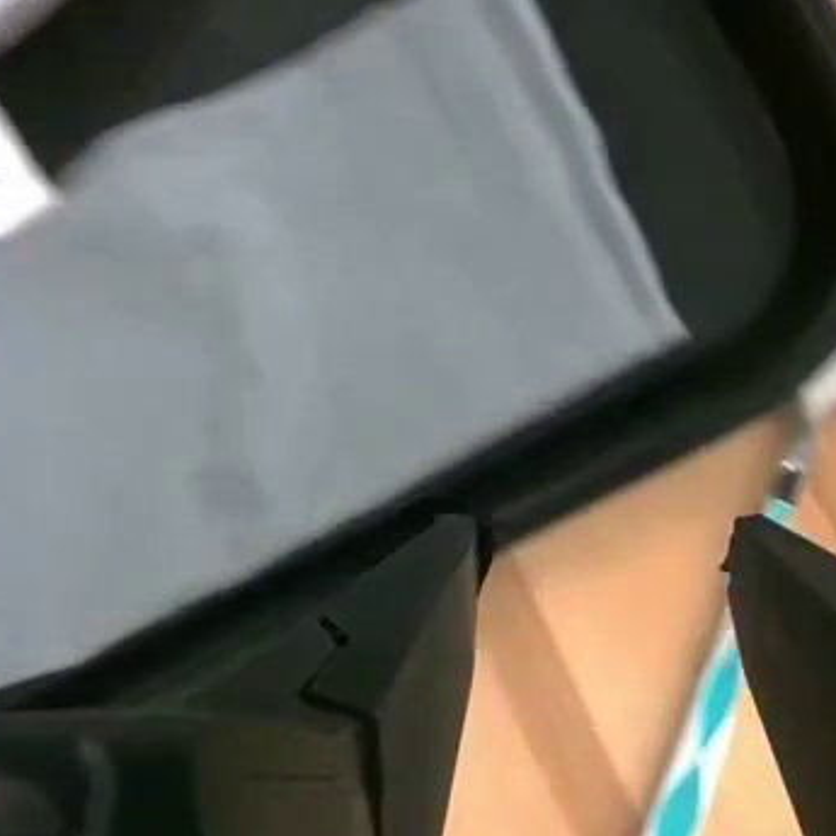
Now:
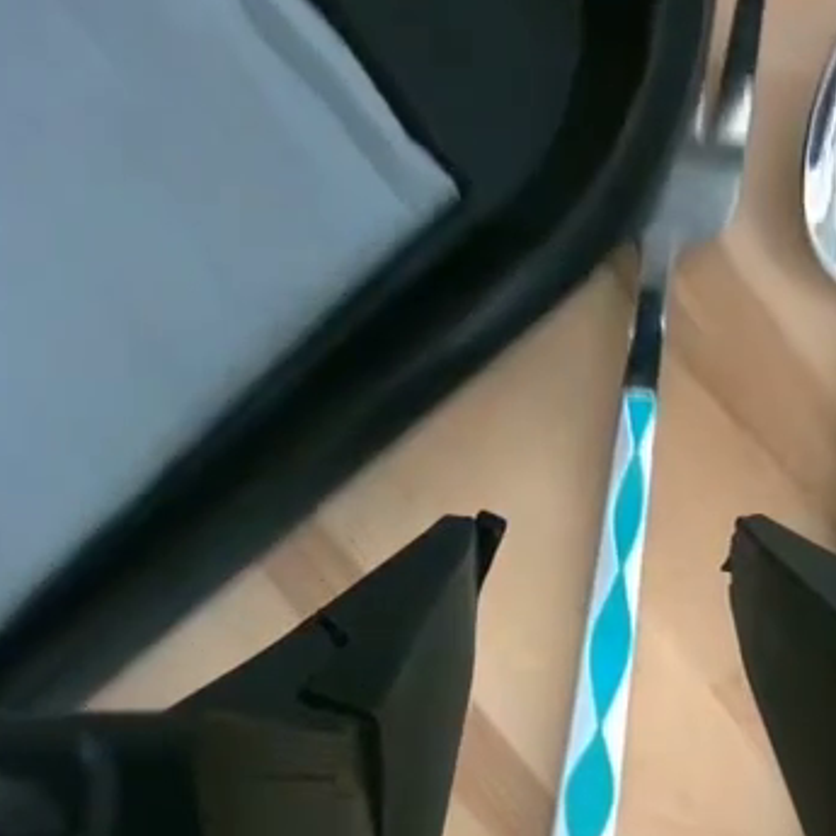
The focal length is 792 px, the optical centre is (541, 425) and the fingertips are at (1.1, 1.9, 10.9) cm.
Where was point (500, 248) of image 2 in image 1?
[714, 381]
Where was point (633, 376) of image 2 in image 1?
[777, 495]
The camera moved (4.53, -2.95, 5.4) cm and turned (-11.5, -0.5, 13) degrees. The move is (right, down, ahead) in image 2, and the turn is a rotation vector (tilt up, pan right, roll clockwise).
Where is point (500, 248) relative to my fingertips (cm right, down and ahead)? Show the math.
Same point in image 1: (714, 381)
Lens distortion: small
With the camera's turn undone = (714, 381) rotated by (11.5, 0.5, -13) degrees = (694, 178)
Parallax in x = 694 − 500 = 194 px
Pixels from centre = 694 − 541 = 153 px
Depth = (focal length × move right − pixels from centre × move ahead) ÷ parallax = (792 × 4.53 − 153 × 5.4) ÷ 194 = (3587.76 − 826.2) ÷ 194 = 2761.56 ÷ 194 = 14.2 cm
Right of the camera = (x − centre x) × depth ÷ focal length = (500 − 541) × 14.2 ÷ 792 = -0.7 cm
Down from the camera = (y − centre y) × depth ÷ focal length = (248 − 425) × 14.2 ÷ 792 = -3.2 cm
From the fingertips = (right, down, depth) − fingertips = (-0.7, -3.2, 14.2) − (1.1, 1.9, 10.9) = (-1.8, -5.1, 3.3) cm
Between the fingers? no
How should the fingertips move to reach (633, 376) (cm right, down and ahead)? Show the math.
Same point in image 1: (777, 495)
Lens distortion: small
With the camera's turn undone = (777, 495) rotated by (11.5, 0.5, -13) degrees = (778, 280)
Parallax in x = 778 − 633 = 145 px
Pixels from centre = 778 − 541 = 237 px
Depth = (focal length × move right − pixels from centre × move ahead) ÷ parallax = (792 × 4.53 − 237 × 5.4) ÷ 145 = (3587.76 − 1279.8) ÷ 145 = 2307.96 ÷ 145 = 15.9 cm
Right of the camera = (x − centre x) × depth ÷ focal length = (633 − 541) × 15.9 ÷ 792 = 1.8 cm
Down from the camera = (y − centre y) × depth ÷ focal length = (376 − 425) × 15.9 ÷ 792 = -1.0 cm
From the fingertips = (right, down, depth) − fingertips = (1.8, -1.0, 15.9) − (1.1, 1.9, 10.9) = (0.7, -2.9, 5.0) cm
Between the fingers? no
